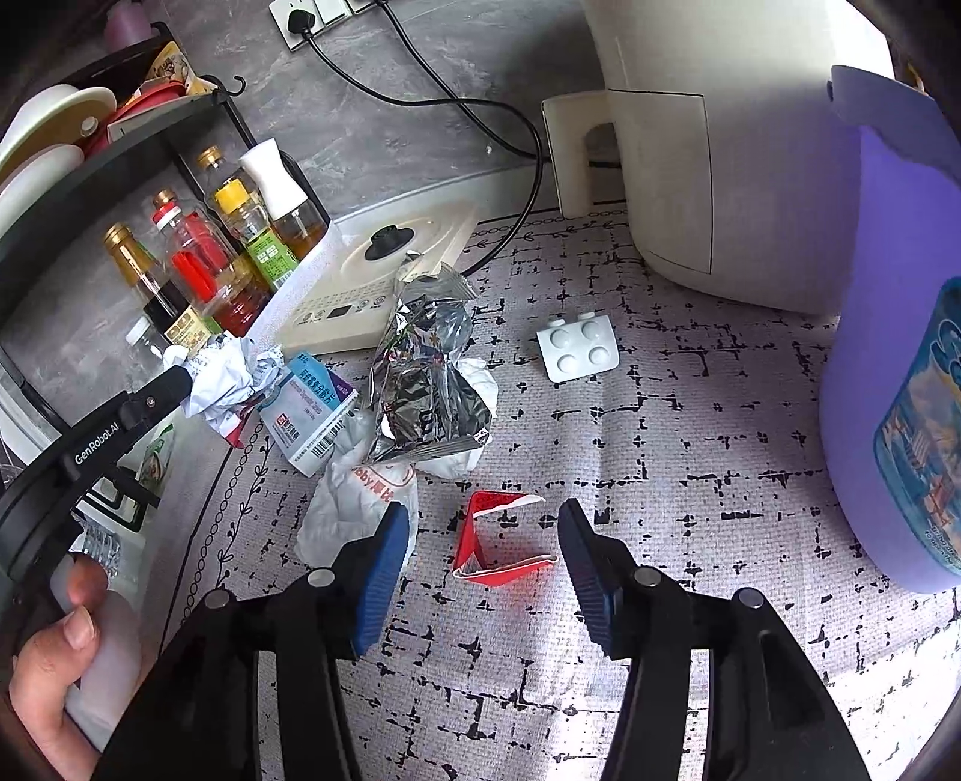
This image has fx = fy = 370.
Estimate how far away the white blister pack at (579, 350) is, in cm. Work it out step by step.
Real size ≈ 3.0 cm
Endpoints: (572, 322), (586, 376)
Size in pixels = √((586 − 572)² + (376 − 322)²) = 56 px
Distance = focal length × real size / size in pixels = 370 × 3.0 / 56 = 19.8 cm
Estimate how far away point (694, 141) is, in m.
0.12
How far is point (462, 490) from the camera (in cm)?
18.3
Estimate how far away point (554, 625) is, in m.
0.13
